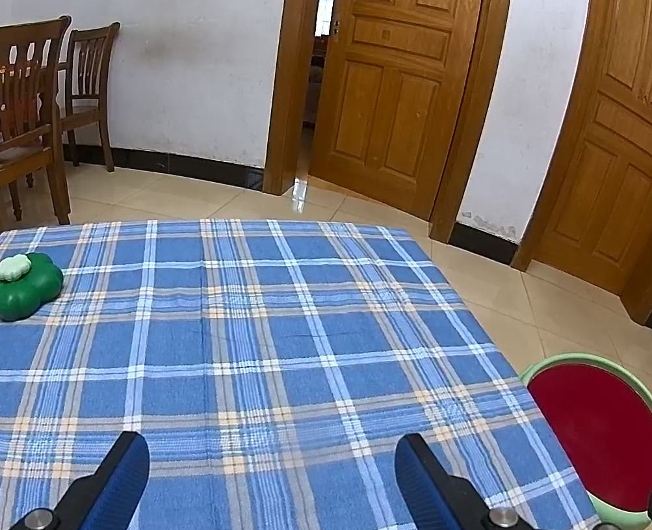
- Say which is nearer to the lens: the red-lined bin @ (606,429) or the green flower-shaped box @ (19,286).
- the green flower-shaped box
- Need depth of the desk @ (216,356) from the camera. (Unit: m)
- 0.298 m
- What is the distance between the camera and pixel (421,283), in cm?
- 45.0 cm
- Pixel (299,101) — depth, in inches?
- 76.9 in
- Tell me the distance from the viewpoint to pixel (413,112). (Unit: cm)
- 195.4 cm
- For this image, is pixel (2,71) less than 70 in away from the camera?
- yes
